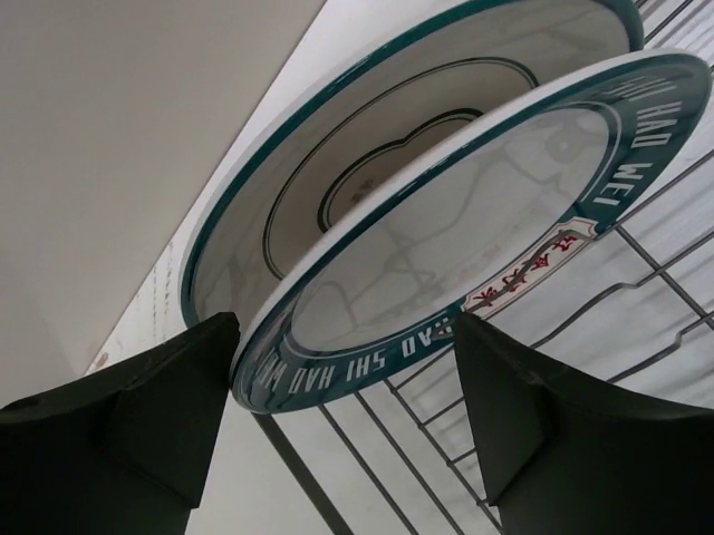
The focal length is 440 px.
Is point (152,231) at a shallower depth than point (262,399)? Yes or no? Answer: No.
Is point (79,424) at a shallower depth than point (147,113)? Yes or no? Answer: Yes.
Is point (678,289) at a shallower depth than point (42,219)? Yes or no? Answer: Yes.
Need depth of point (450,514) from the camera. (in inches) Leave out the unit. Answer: 12.5
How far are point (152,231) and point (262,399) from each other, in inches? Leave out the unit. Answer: 11.0
